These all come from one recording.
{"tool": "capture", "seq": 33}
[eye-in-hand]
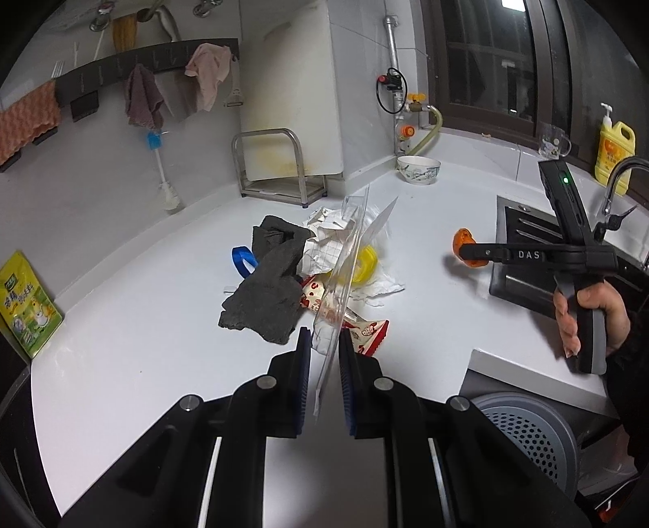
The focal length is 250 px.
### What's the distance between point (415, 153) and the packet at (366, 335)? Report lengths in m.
0.640

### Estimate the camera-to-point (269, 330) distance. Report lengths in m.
0.246

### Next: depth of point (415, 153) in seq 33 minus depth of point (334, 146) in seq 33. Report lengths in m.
0.242

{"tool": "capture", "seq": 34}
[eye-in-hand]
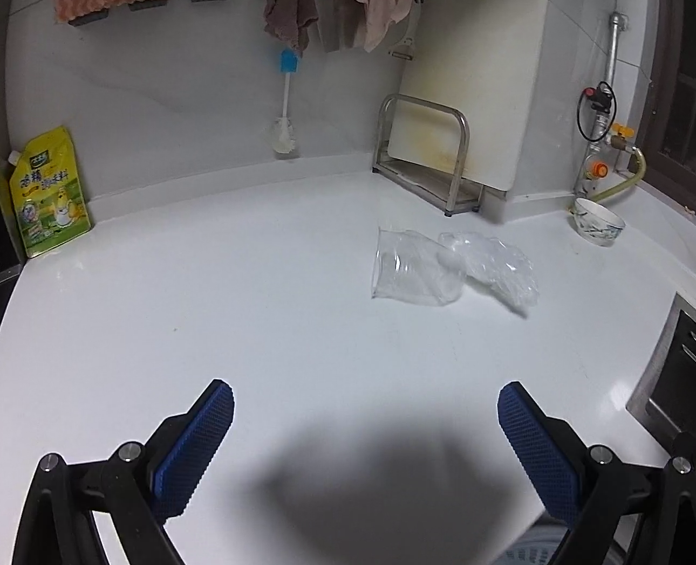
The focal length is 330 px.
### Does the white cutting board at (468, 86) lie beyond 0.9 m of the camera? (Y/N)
N

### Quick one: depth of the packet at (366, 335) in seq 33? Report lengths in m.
0.210

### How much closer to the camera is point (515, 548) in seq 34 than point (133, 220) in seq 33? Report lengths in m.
0.266

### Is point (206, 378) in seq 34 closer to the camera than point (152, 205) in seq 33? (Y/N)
Y

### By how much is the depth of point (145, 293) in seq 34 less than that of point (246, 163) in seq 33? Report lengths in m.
0.258

